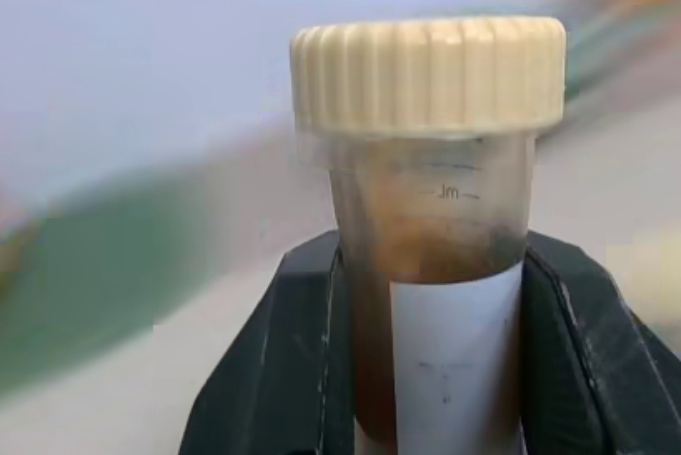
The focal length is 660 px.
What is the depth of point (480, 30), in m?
0.07
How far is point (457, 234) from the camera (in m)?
0.07
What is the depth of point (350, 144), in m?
0.07
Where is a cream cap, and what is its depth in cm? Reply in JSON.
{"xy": [468, 75], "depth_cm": 7.0}
